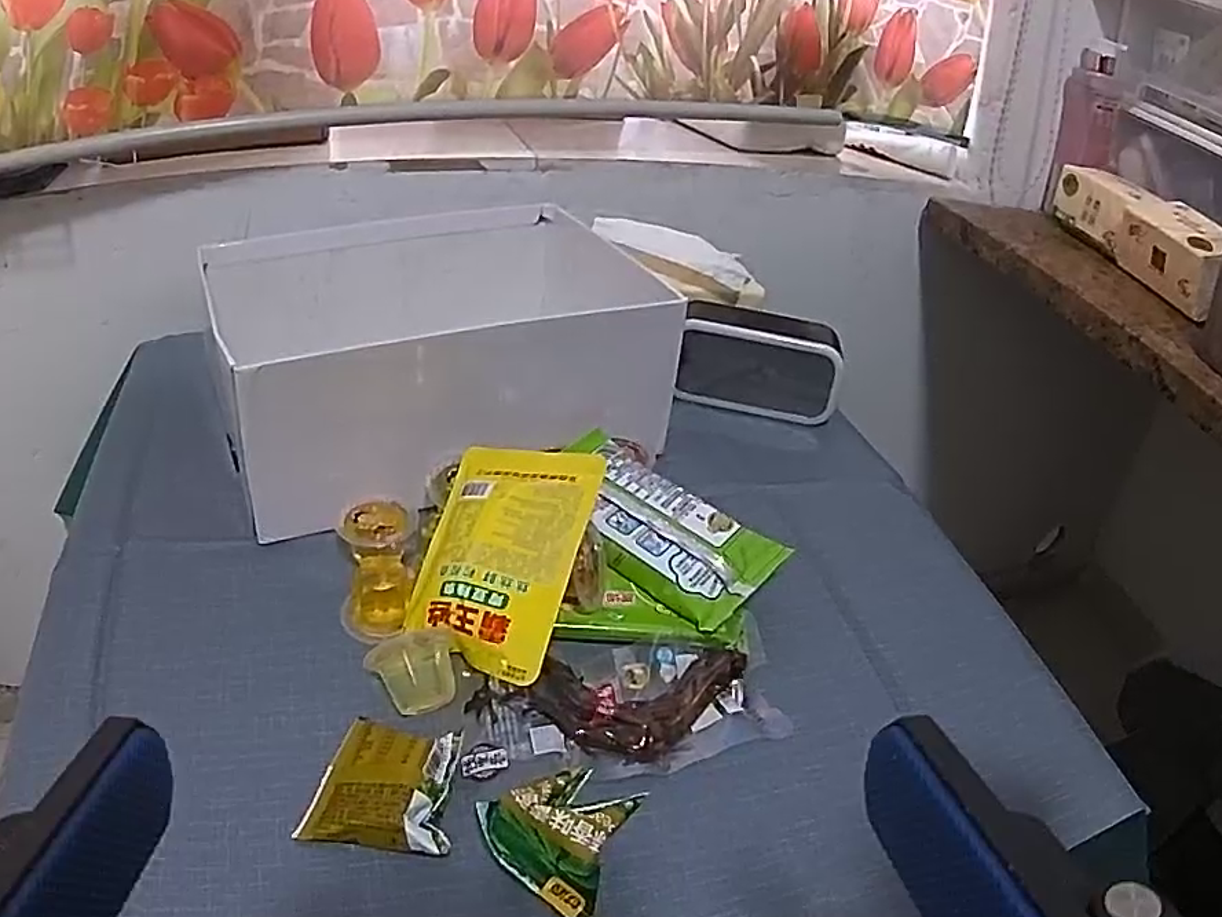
Of the white box located at (374, 349) and the small green packet located at (551, 839), the one sitting further away is the white box.
Measured from the camera, the small yellow packet located at (512, 522) is 17.2 inches away.
The span of the small yellow packet located at (512, 522) along its longest direction is 4.7 inches.
